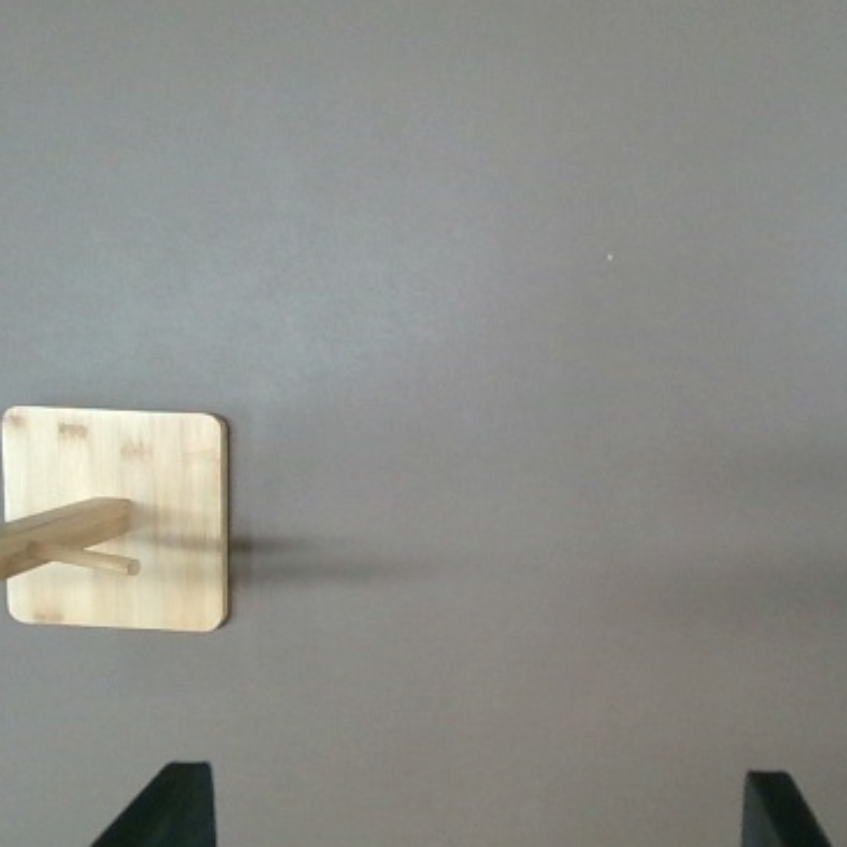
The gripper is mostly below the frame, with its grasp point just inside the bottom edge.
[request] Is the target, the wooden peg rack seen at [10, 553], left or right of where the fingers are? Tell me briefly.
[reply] Left!
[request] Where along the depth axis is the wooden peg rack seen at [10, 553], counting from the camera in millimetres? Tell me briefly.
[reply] I'd estimate 504 millimetres.
